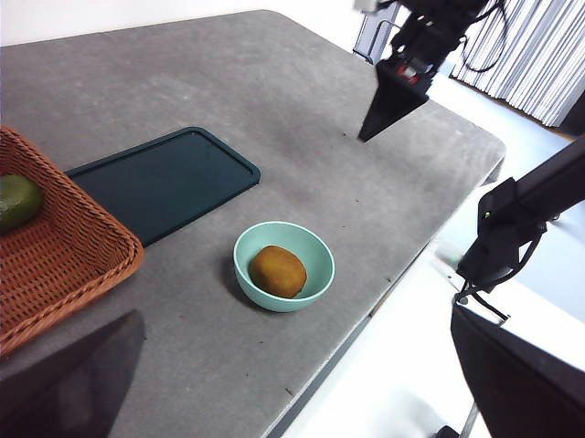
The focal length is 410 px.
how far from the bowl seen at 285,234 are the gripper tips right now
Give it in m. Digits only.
0.409
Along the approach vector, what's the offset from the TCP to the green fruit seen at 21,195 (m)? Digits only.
0.325
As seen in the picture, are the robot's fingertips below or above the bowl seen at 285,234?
below
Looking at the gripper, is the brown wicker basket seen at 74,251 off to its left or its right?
left
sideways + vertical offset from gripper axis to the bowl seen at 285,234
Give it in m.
left by 0.019, down by 0.134
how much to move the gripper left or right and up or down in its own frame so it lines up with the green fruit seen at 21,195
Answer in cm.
left by 30.1, down by 6.2
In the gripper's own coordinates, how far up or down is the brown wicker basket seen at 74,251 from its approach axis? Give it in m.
down by 0.127
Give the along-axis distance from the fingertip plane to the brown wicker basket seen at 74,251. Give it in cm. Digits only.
32.2
